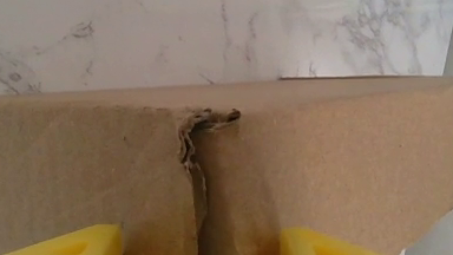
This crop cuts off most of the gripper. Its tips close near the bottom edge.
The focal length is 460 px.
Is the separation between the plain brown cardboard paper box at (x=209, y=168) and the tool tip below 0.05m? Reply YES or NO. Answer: YES
